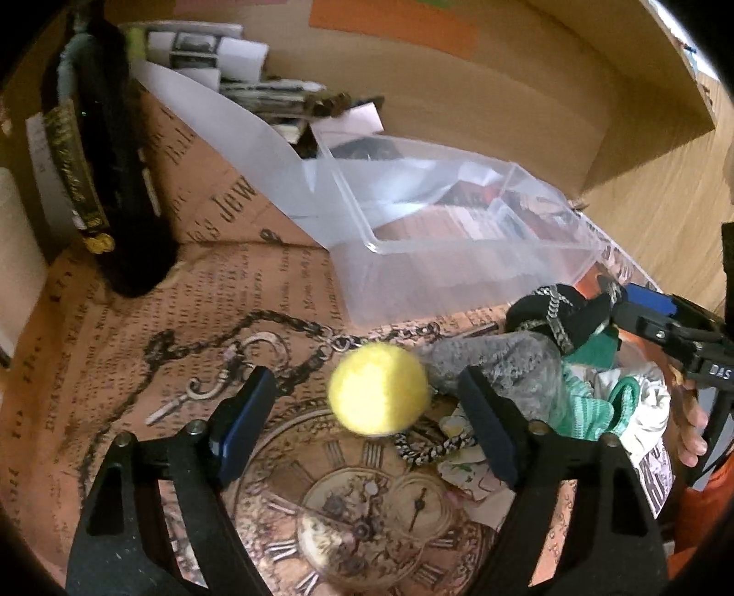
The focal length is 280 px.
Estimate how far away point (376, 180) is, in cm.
27.8
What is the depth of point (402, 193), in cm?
30.0
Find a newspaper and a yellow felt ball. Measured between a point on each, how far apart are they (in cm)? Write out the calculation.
Newspaper: pixel (261, 295), depth ≈ 18.6 cm
Yellow felt ball: pixel (378, 388), depth ≈ 11.8 cm
Gap across the image ≈ 8.8 cm
Depth gap = 18.6 - 11.8 = 6.8 cm
Total distance = sqrt(gap across the image^2 + depth gap^2) = sqrt(8.8^2 + 6.8^2) = 11.1 cm
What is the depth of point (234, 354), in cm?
15.1
